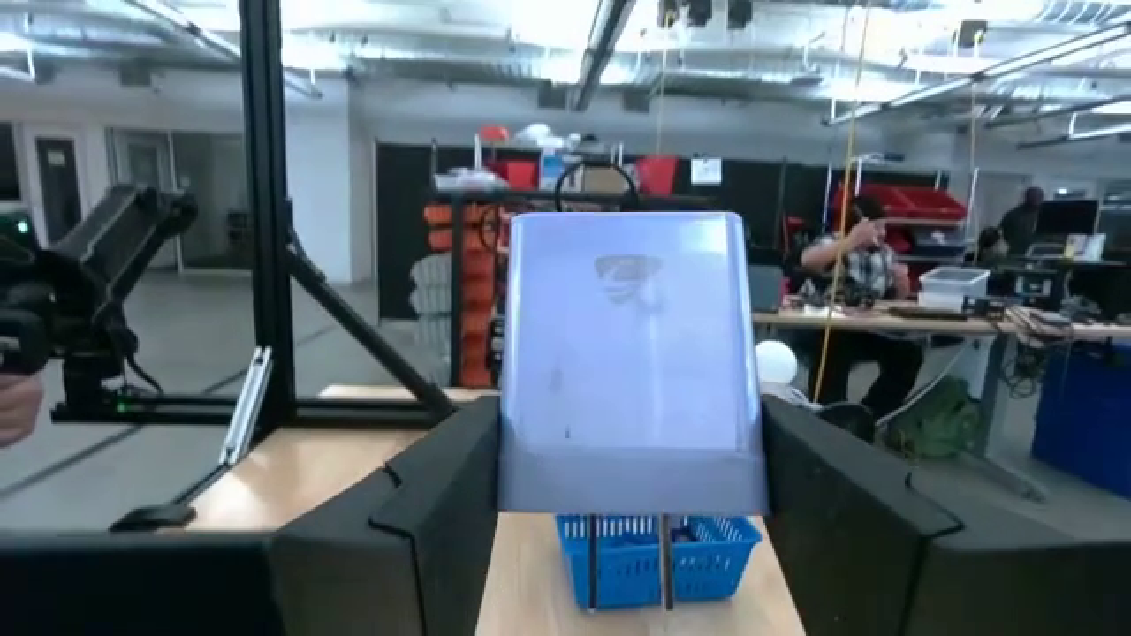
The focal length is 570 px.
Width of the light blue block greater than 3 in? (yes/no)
No
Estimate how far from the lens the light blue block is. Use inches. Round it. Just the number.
4
